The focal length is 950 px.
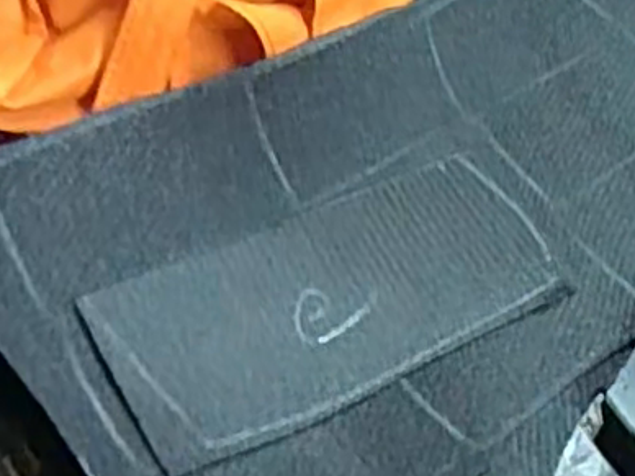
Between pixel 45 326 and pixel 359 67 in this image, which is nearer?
pixel 45 326

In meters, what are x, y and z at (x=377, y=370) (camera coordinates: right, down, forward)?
(0.025, 0.053, 0.388)

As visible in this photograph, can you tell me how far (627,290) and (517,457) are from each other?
0.298ft

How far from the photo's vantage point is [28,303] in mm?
368

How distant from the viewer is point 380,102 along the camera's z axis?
1.405ft

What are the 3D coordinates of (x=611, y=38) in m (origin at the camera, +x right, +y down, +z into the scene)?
(0.151, -0.104, 0.472)

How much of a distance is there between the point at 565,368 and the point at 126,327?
172 millimetres

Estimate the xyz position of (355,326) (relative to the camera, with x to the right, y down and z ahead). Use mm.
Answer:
(16, 36, 394)

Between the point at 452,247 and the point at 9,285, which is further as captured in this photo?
the point at 452,247

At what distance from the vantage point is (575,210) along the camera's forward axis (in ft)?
1.395

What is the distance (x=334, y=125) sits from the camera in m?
0.419

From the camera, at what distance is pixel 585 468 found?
0.367 meters

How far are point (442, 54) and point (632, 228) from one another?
124 millimetres

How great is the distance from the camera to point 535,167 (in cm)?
44.1

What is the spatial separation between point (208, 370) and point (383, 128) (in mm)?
132

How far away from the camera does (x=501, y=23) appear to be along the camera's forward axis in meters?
0.479

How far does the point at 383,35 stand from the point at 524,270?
123 mm

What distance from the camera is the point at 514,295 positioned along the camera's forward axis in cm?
40.1

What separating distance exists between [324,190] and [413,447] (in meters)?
0.117

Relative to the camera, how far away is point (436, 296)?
40.1 cm

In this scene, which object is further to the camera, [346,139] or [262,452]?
[346,139]
